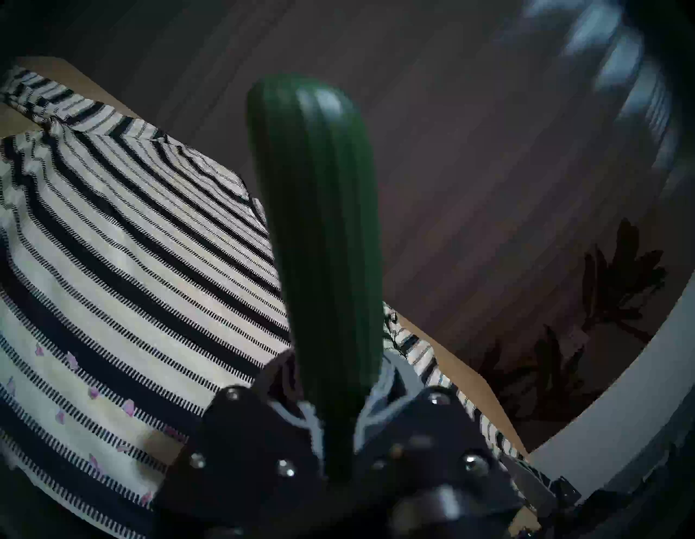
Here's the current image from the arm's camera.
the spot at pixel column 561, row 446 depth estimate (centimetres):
54.7
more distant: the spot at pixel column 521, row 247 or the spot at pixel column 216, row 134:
spot at pixel column 521, row 247
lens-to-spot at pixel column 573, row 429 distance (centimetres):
54.6
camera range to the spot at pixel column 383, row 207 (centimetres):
103.7
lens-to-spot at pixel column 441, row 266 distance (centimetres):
112.0
